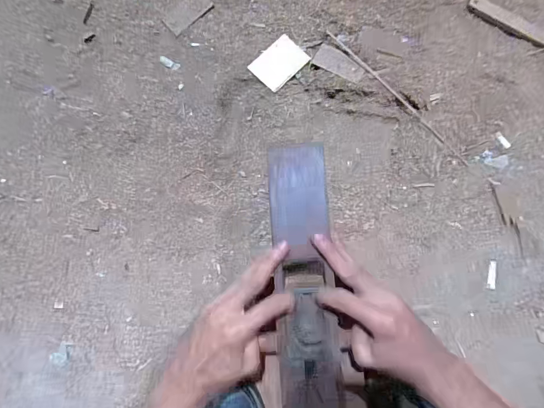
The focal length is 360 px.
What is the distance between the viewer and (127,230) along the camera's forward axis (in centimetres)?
52.5

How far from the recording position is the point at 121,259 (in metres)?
0.519

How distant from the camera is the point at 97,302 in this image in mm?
507

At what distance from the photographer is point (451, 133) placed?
0.509 metres

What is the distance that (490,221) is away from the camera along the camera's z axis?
0.493m

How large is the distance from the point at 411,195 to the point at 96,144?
45.4cm

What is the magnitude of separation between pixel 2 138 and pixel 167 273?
0.307 metres

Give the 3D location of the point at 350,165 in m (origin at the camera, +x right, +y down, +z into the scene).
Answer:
(0.112, -0.056, 0.520)

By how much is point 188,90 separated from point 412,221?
0.371m

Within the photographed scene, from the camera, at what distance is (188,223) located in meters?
0.522

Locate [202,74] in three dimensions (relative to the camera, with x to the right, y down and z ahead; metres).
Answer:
(-0.102, -0.191, 0.535)

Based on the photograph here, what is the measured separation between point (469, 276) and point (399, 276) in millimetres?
92

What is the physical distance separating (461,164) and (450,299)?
7.25 inches

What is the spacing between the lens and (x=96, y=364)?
0.489 metres

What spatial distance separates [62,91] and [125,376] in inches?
16.18

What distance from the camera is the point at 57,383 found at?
48.6cm

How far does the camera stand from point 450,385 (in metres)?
0.334

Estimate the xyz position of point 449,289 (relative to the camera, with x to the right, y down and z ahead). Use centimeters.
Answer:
(23.6, 11.3, 48.4)
